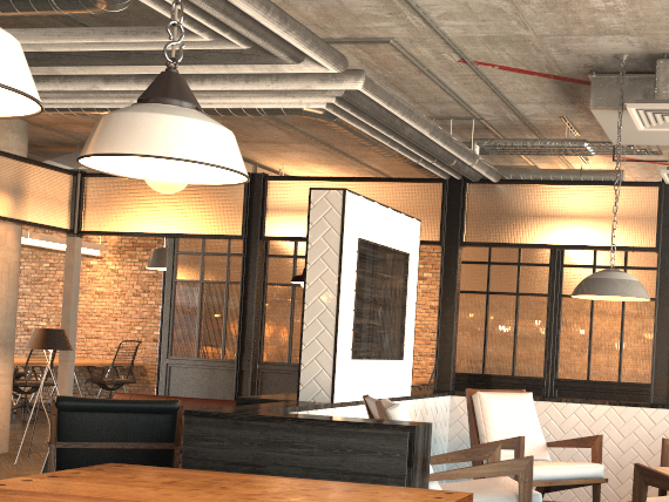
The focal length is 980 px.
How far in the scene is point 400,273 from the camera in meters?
6.91

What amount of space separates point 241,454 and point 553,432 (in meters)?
3.54

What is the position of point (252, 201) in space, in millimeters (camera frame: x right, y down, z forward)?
(-727, -459, 9782)

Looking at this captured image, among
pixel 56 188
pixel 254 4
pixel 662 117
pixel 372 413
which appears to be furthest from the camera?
pixel 56 188

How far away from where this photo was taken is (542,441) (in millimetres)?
6883

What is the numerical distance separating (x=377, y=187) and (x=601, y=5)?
4.21 meters

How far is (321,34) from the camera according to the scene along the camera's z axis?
252 inches

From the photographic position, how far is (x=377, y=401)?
16.6ft

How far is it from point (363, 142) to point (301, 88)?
5.69 ft

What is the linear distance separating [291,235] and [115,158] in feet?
23.3

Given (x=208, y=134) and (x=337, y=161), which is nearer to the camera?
(x=208, y=134)

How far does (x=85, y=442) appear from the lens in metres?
6.21

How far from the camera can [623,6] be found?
17.2ft

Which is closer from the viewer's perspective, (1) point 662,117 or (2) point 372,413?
(2) point 372,413

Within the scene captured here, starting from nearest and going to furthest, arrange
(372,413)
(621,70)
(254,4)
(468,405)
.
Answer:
(254,4) → (372,413) → (621,70) → (468,405)

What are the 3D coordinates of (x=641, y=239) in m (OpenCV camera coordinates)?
(2.64, -0.12, 8.19)

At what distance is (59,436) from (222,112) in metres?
2.49

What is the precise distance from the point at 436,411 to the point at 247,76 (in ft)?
9.74

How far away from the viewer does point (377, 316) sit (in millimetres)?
6539

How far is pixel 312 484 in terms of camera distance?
278 cm

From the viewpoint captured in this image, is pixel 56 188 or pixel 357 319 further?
pixel 56 188

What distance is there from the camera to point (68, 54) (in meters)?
6.17

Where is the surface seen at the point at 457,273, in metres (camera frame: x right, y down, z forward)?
(1.10, 0.20, 8.81)
